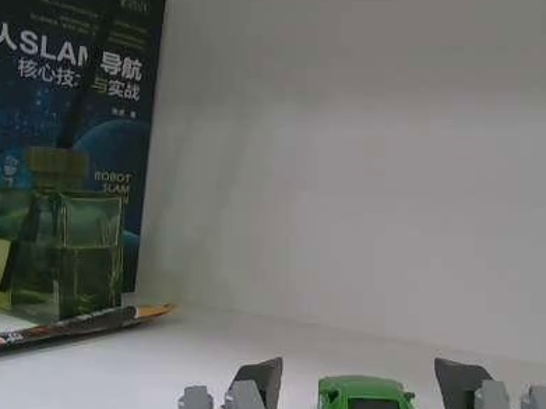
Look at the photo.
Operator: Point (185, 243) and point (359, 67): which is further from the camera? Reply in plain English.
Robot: Point (185, 243), by depth.
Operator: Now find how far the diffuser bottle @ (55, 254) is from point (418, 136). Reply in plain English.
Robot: Around 0.248 m, point to point.
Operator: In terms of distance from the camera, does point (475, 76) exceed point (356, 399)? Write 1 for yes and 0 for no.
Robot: 1
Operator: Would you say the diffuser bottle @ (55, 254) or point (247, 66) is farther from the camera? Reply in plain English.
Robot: Point (247, 66) is the more distant one.
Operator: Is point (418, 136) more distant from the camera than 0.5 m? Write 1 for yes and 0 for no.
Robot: 0
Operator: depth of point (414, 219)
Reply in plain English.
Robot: Approximately 0.361 m.
